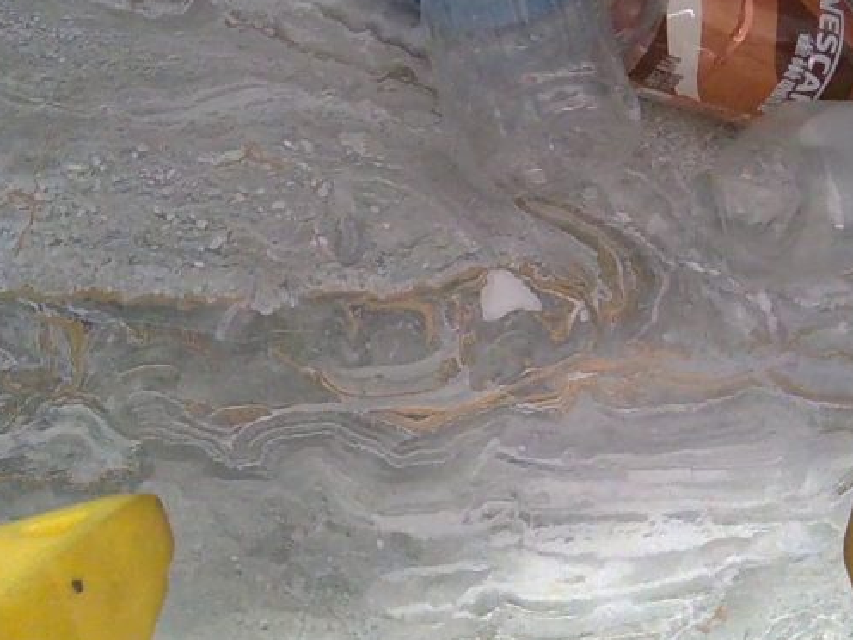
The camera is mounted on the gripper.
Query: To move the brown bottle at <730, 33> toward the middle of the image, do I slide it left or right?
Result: Left.
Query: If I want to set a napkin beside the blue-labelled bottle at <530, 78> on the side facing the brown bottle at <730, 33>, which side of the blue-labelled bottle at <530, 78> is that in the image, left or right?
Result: Right.
